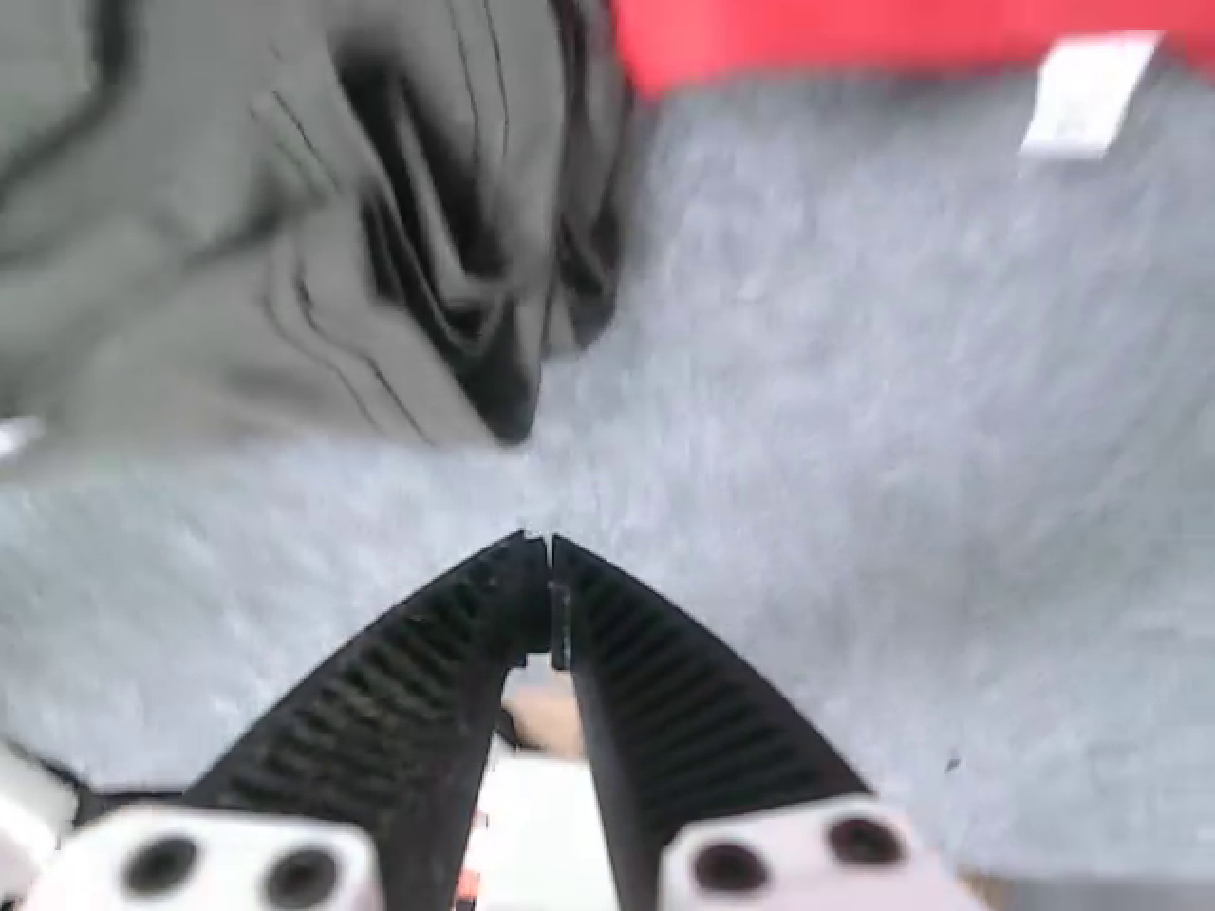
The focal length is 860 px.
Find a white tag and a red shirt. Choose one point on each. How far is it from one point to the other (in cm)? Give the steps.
White tag: at (1086, 97), depth ~ 13.4 cm
Red shirt: at (855, 38), depth ~ 12.5 cm
Gap across the image ~ 3.9 cm
Depth gap = 13.4 - 12.5 = 0.9 cm
Total distance = sqrt(gap across the image**2 + depth gap**2) = sqrt(3.9**2 + 0.9**2) = 4.0 cm
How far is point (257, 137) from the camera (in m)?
0.161
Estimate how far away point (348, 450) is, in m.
0.212
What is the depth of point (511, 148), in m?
0.151
